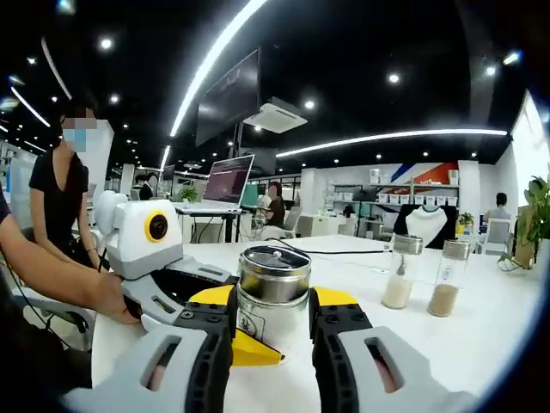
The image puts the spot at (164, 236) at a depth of 140 millimeters.
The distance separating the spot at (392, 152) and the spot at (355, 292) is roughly 5443 millimeters.
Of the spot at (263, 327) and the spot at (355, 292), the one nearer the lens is the spot at (263, 327).
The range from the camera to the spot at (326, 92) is 2596 millimeters.
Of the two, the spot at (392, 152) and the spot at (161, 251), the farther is the spot at (392, 152).
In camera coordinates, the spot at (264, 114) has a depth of 2896 millimeters.
